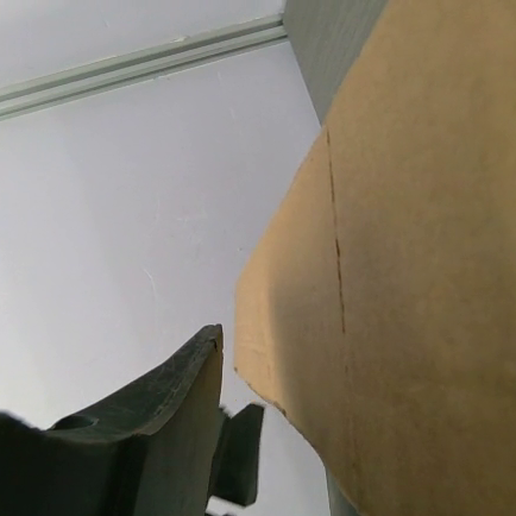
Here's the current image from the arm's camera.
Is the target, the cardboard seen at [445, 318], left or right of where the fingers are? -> Right.
